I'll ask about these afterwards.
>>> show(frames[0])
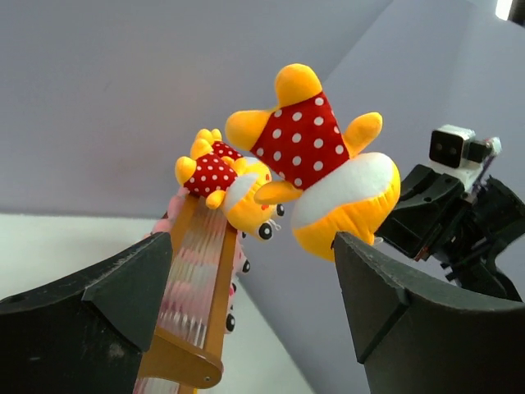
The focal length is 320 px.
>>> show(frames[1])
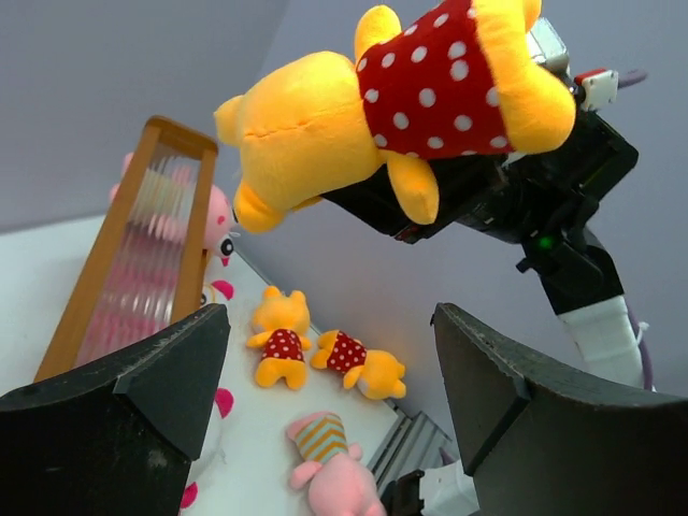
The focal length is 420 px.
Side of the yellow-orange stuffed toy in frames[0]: right.
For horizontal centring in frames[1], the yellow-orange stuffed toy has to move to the left.
